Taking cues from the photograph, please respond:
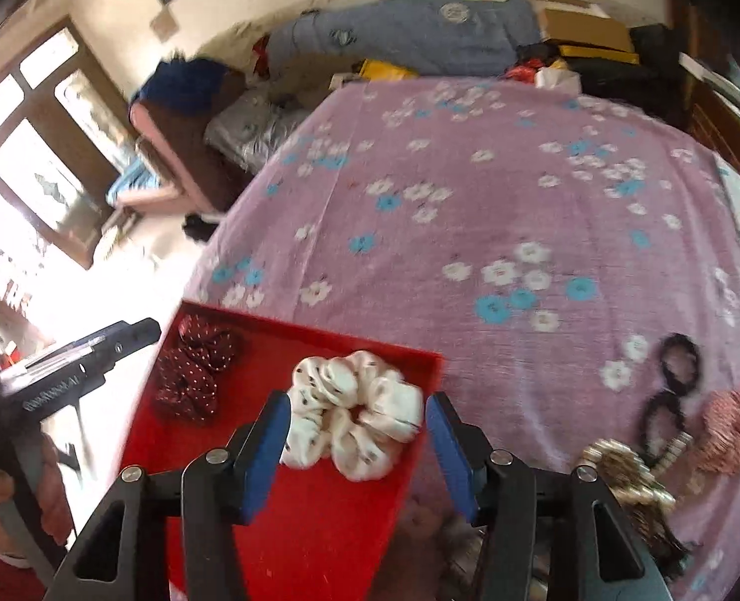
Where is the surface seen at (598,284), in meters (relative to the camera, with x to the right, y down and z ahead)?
(0.183, -0.015, 0.195)

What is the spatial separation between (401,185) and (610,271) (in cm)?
21.4

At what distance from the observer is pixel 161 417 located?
218mm

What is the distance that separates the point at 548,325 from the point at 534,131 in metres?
0.269

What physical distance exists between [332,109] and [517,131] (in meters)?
0.290

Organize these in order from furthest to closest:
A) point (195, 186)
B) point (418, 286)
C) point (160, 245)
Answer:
point (160, 245), point (195, 186), point (418, 286)

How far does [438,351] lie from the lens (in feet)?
0.668

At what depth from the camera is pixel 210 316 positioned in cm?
23.0

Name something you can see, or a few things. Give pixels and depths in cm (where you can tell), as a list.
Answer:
- white cherry-print scrunchie [356,415]: 17.2 cm
- pink scrunchie [729,430]
- tray [313,522]: 15.8 cm
- purple flowered bedspread [487,198]: 26.2 cm

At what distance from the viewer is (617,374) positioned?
159mm

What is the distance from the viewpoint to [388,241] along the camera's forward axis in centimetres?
26.2

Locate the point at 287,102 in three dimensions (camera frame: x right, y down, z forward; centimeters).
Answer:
(-41.7, -104.5, 131.5)

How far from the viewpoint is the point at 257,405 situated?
0.209m

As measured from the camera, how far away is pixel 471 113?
13.66 inches

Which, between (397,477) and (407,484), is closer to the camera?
(407,484)

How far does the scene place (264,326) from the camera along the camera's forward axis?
0.215 m

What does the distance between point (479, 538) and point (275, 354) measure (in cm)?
19.5

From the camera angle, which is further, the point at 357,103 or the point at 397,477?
the point at 357,103
